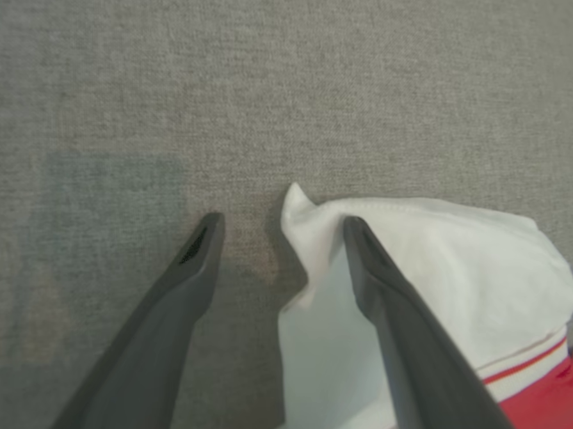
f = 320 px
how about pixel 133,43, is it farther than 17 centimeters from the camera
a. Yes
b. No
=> b. No
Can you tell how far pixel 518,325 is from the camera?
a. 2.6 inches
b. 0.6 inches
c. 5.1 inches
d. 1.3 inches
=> c. 5.1 inches
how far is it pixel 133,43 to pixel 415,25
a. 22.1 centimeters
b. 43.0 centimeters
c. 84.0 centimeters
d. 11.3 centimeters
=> d. 11.3 centimeters
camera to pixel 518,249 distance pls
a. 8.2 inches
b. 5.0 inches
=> b. 5.0 inches
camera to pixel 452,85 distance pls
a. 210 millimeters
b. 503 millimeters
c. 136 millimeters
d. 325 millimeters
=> c. 136 millimeters
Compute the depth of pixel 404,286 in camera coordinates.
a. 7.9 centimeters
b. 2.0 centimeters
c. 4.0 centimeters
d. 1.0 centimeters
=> a. 7.9 centimeters
